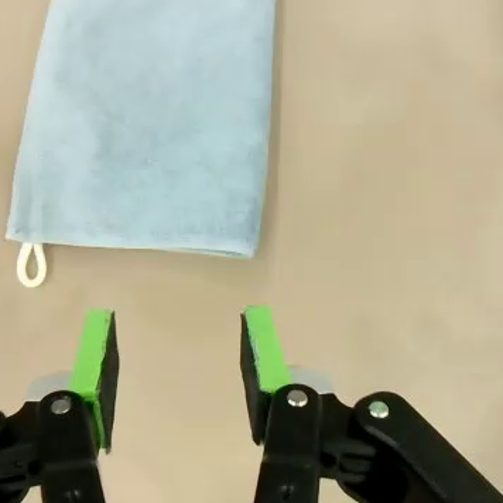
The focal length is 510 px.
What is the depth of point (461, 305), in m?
0.330
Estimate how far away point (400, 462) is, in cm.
8.6
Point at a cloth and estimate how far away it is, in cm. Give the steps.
Pixel: (144, 153)
Endpoints: (37, 61), (270, 71)
Size in pixels = √((270 − 37)² + (71 − 61)²) = 233 px
Real size ≈ 18.1 cm
Depth = focal length × real size ÷ size in pixels = 510 × 18.1 ÷ 233 = 39.6 cm
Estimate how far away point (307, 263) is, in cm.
34.3
